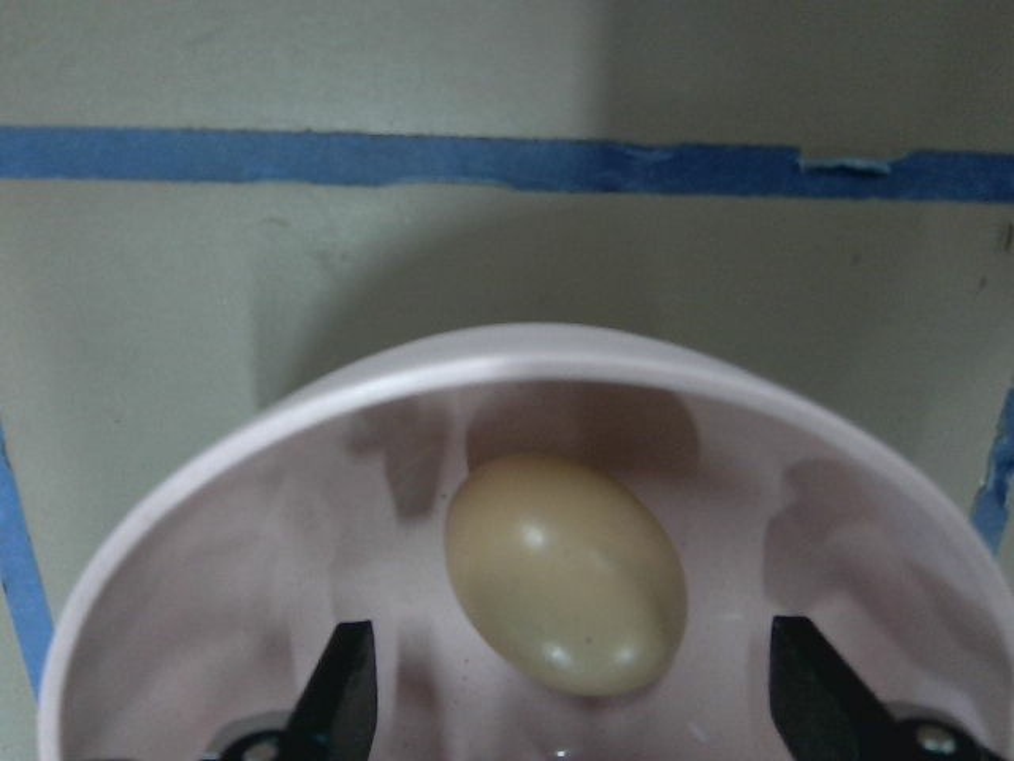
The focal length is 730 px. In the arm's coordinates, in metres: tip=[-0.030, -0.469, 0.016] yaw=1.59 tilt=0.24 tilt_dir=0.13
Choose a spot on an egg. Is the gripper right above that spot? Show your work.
Egg: at (566, 574)
Where the gripper would land: (568, 646)
Gap right in the picture ~ -0.001 m
Gap up in the picture ~ 0.028 m
Picture right, in the arm's axes = (cos(yaw), sin(yaw)) = (cos(1.59), sin(1.59)) = (-0.019, 1.000)
Picture up, in the arm's axes = (-sin(yaw), cos(yaw)) = (-1.000, -0.019)
Move = gap right * picture right + gap up * picture up = -0.001 * (-0.019, 1.000) + 0.028 * (-1.000, -0.019) = (-0.028, -0.002) m
Target = tip + move = (-0.030, -0.469) + (-0.028, -0.002) = (-0.058, -0.471) m
Length of the move = sqrt((-0.028)**2 + (-0.002)**2) = 0.028 m
Lined up (within 0.02 m)? 0.028 >= 0.02, so no
